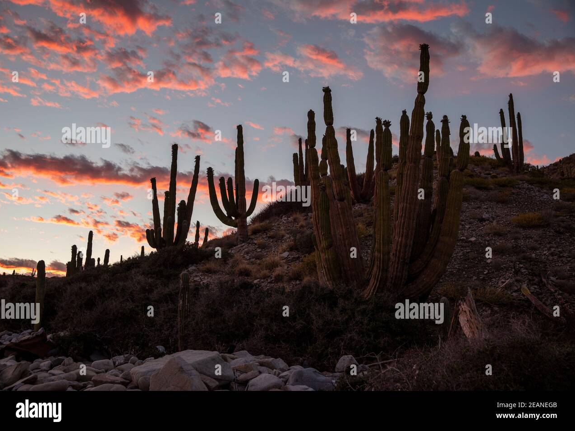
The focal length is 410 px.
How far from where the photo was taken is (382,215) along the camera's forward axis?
10171 mm

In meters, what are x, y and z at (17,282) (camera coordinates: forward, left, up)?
(18.92, 12.55, -3.13)

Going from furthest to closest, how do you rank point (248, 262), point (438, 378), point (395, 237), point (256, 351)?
point (248, 262)
point (395, 237)
point (256, 351)
point (438, 378)

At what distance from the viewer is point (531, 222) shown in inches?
651

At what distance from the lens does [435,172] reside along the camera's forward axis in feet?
83.1

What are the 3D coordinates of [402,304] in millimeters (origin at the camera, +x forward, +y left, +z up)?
(9382, -2652, -2057)

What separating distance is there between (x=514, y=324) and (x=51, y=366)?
26.3 ft

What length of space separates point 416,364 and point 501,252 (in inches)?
443

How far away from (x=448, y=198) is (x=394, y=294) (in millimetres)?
2694

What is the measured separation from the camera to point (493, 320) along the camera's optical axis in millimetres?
9865

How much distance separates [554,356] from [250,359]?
4.61 m

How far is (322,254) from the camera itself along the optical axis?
10.7 m

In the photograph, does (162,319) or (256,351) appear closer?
(256,351)

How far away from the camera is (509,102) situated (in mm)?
25852

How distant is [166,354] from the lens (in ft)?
28.9

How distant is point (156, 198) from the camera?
20.2 m

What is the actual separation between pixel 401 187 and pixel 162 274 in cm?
1047

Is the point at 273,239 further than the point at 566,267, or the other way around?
the point at 273,239

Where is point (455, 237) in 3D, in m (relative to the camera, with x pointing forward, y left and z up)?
(9.96, -4.10, -0.54)

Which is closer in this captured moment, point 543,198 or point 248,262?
point 248,262

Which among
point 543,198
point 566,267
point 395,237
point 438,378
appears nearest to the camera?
point 438,378

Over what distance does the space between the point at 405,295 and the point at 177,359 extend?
21.5 feet

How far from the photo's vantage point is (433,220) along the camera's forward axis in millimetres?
10667
